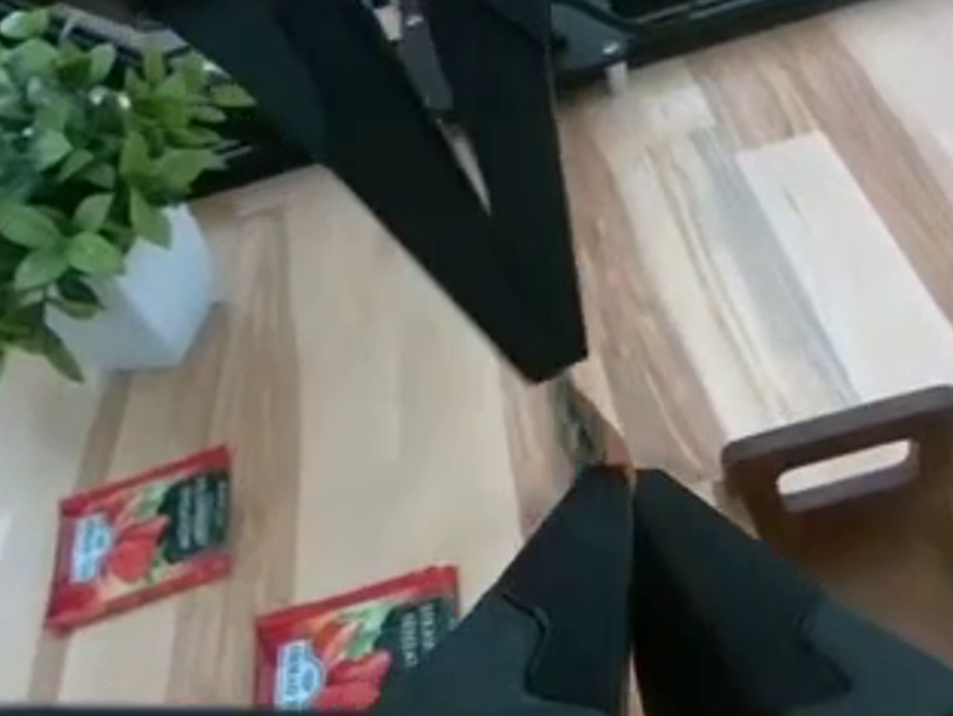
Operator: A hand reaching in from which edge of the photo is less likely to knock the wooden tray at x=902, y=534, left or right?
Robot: left
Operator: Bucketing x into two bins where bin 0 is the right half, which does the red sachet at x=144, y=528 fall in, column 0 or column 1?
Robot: column 1
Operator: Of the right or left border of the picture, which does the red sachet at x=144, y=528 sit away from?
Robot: right
